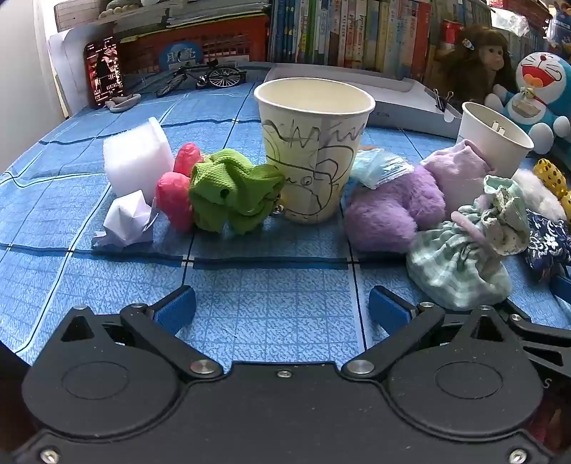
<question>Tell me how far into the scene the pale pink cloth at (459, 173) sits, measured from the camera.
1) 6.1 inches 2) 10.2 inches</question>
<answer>1) 6.1 inches</answer>
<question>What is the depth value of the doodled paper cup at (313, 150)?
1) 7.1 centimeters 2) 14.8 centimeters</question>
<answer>2) 14.8 centimeters</answer>
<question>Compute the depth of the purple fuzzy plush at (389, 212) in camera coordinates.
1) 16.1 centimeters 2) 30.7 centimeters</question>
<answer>1) 16.1 centimeters</answer>
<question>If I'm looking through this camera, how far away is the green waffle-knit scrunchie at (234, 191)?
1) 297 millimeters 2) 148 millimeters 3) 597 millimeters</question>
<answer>2) 148 millimeters</answer>
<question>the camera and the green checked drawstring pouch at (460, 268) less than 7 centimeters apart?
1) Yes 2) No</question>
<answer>2) No</answer>
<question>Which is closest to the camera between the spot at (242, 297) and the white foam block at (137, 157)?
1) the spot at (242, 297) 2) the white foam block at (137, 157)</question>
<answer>1) the spot at (242, 297)</answer>
